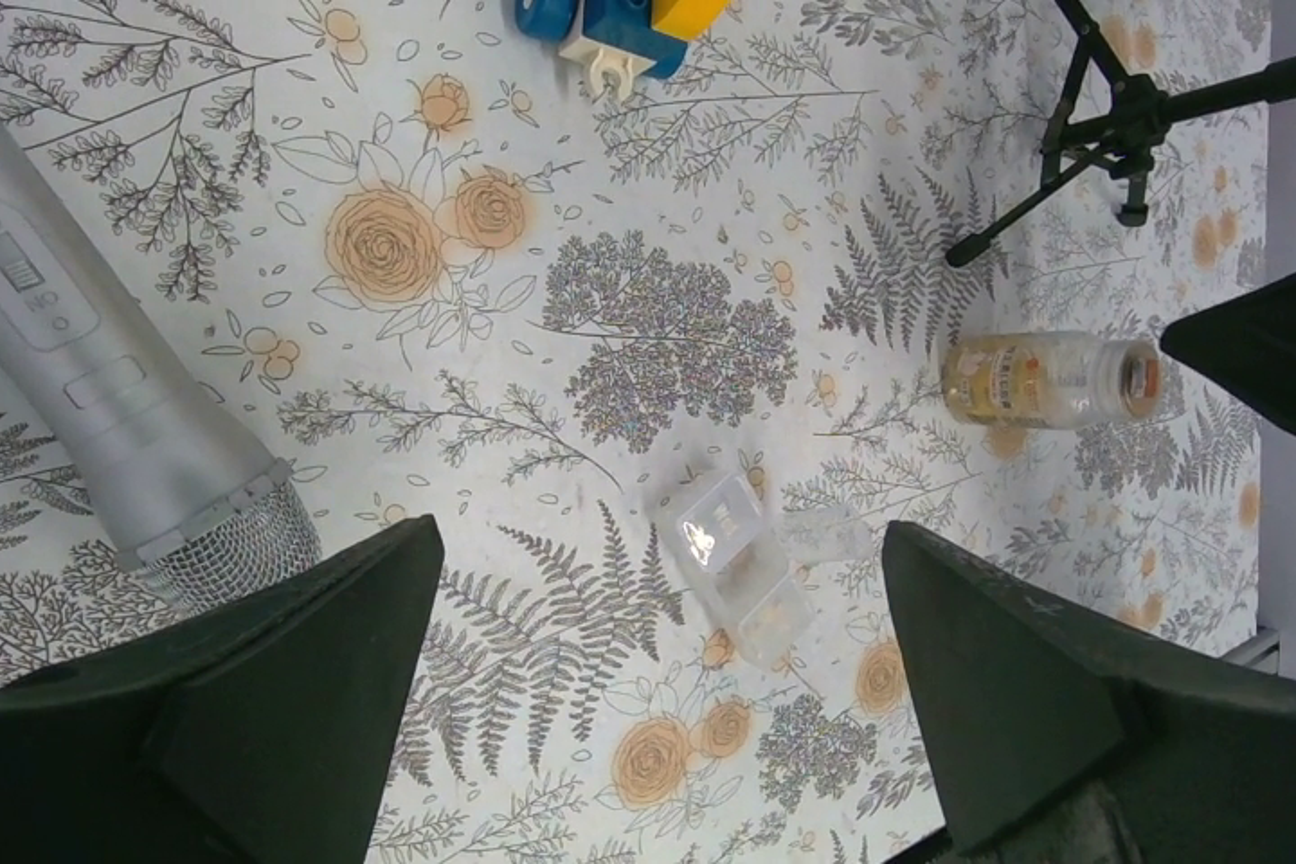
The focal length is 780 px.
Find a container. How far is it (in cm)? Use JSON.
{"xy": [1023, 378], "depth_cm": 38.9}
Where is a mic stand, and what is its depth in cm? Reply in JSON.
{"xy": [1107, 143], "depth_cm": 41.8}
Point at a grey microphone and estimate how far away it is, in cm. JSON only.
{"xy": [202, 513], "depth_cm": 20.0}
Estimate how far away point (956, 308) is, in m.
0.433
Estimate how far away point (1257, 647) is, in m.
0.694
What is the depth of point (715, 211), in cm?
33.8
